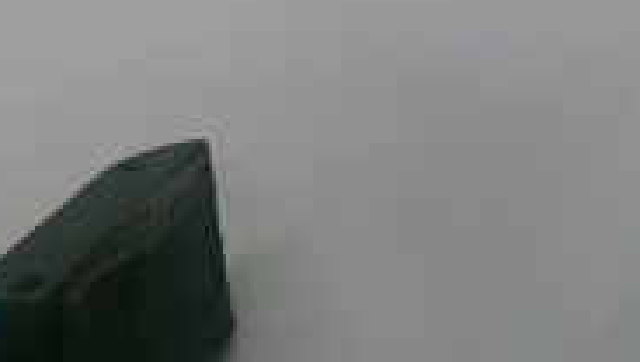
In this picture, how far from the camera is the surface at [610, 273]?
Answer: Approximately 10.3 centimeters
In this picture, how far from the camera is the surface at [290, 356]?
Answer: Approximately 10.3 centimeters
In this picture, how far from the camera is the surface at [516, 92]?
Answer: Approximately 12.4 centimeters
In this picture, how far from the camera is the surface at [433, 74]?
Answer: Approximately 12.9 centimeters
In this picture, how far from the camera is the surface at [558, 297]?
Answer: Approximately 10.2 centimeters
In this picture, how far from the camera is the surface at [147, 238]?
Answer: Approximately 7.7 centimeters
